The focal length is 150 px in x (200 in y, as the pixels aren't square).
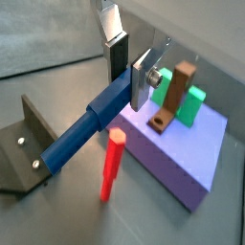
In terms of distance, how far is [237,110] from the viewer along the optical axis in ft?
1.399

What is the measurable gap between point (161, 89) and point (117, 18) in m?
0.216

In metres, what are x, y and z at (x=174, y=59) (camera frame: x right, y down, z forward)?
(0.187, -0.160, 0.506)

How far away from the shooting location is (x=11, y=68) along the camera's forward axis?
0.380m

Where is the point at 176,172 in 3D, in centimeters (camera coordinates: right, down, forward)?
(9.6, 6.4, 25.1)

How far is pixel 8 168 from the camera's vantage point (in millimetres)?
222

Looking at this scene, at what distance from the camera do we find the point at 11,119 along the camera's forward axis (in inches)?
11.72

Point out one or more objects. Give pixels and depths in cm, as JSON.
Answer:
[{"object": "upright red peg", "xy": [111, 165], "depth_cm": 19.3}]

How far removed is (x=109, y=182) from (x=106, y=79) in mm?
328

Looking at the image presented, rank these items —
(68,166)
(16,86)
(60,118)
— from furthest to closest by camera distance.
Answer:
(16,86) > (60,118) > (68,166)

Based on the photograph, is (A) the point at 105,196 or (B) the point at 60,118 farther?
(B) the point at 60,118

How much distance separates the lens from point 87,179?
25.3cm

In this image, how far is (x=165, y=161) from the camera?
0.260m

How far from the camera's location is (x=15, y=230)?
186 mm

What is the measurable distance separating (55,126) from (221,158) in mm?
400

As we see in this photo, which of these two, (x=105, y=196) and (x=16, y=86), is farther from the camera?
(x=16, y=86)

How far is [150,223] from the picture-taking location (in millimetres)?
231

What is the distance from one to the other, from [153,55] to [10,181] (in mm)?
224
